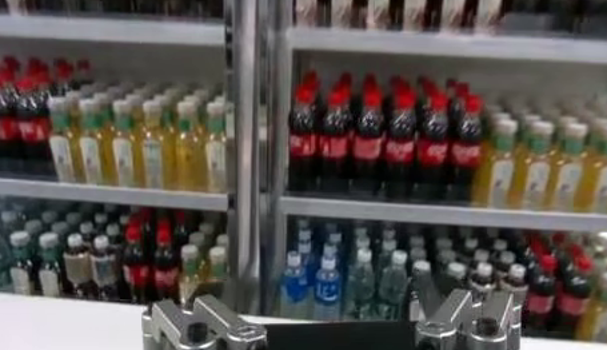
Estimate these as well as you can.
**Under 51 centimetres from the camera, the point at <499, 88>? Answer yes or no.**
No

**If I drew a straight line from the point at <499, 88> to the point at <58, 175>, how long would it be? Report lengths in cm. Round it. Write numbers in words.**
One hundred fifteen centimetres

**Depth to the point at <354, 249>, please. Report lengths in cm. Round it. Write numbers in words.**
One hundred seven centimetres

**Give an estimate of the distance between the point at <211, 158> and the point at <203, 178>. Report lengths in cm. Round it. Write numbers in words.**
Six centimetres

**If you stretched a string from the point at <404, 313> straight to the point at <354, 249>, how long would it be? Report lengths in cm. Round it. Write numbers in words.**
Nineteen centimetres

